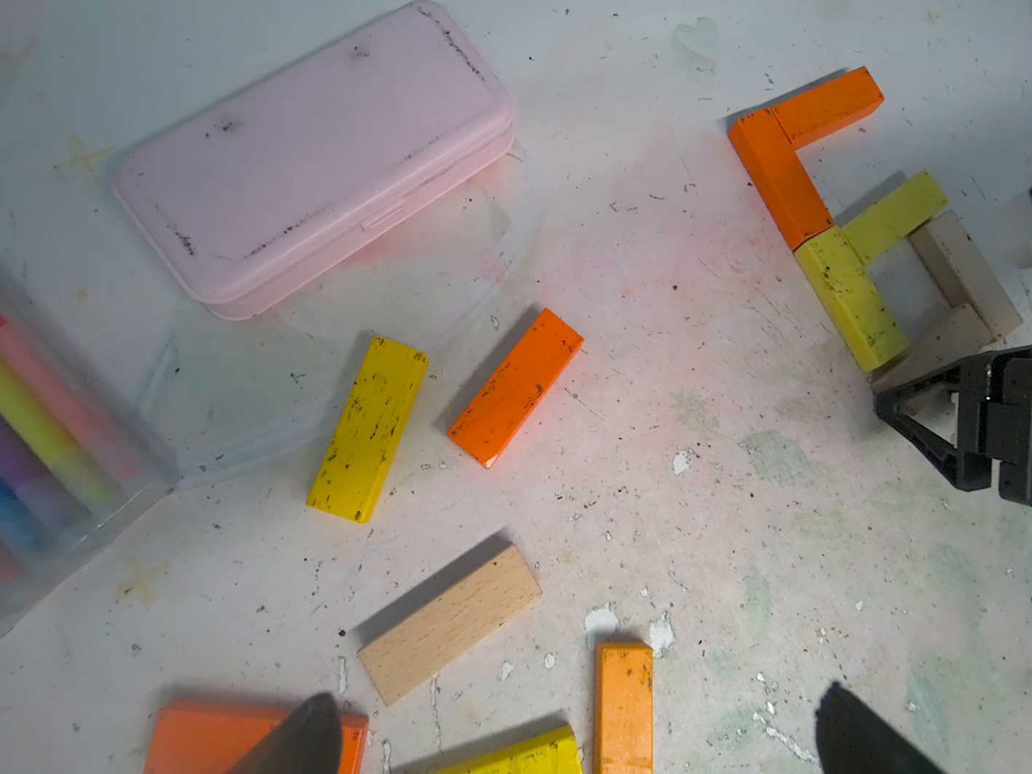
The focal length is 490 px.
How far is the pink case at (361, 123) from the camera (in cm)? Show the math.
True size ≈ 19.2 cm
Opposite edges: (160, 255), (476, 50)
Size in the image = sqrt((476 - 160)^2 + (255 - 50)^2) = 377 px
Distance = focal length * true size / size in the image = 490 * 19.2 / 377 = 25.0 cm
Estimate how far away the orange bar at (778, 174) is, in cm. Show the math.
True size ≈ 8.7 cm
Opposite edges: (746, 116), (812, 235)
Size in the image = sqrt((812 - 746)^2 + (235 - 116)^2) = 136 px
Distance = focal length * true size / size in the image = 490 * 8.7 / 136 = 31.3 cm
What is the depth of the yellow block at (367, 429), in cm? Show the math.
True size ≈ 3.1 cm
Opposite edges: (340, 419), (399, 442)
Size in the image = sqrt((399 - 340)^2 + (442 - 419)^2) = 63 px
Distance = focal length * true size / size in the image = 490 * 3.1 / 63 = 24.1 cm
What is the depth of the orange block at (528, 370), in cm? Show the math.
True size ≈ 8.6 cm
Opposite edges: (468, 451), (564, 323)
Size in the image = sqrt((564 - 468)^2 + (451 - 323)^2) = 160 px
Distance = focal length * true size / size in the image = 490 * 8.6 / 160 = 26.3 cm
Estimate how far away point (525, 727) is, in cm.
25.3
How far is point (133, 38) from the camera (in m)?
0.277
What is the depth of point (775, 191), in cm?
31.9
